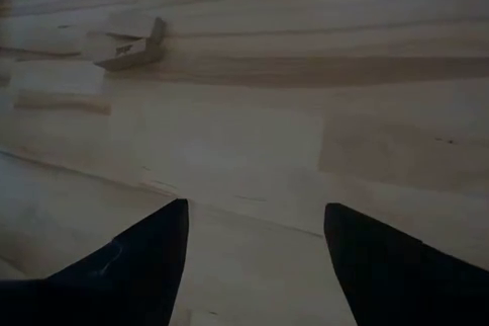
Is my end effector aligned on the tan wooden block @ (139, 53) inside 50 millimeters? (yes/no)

no

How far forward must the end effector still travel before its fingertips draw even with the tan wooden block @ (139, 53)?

264 millimeters

